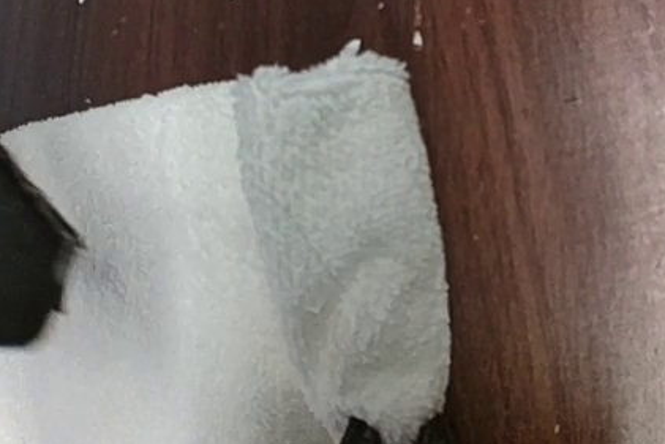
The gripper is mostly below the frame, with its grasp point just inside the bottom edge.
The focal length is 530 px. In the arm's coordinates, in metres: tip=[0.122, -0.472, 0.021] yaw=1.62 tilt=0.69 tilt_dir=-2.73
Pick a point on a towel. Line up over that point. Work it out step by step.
Towel: pixel (256, 299)
Going straight down, the gripper lands at: (396, 439)
Gap right in the image: about -0.033 m
Gap up in the image: about 0.027 m
Image right, in the arm's axes = (cos(yaw), sin(yaw)) = (cos(1.62), sin(1.62)) = (-0.049, 0.999)
Image up, in the arm's axes = (-sin(yaw), cos(yaw)) = (-0.999, -0.049)
Move = gap right * image right + gap up * image up = -0.033 * (-0.049, 0.999) + 0.027 * (-0.999, -0.049) = (-0.025, -0.034) m
New position = tip + move = (0.122, -0.472) + (-0.025, -0.034) = (0.097, -0.506) m
Length of the move = sqrt((-0.025)^2 + (-0.034)^2) = 0.042 m
Lined up already (within 0.02 m)? 0.042 >= 0.02, so no
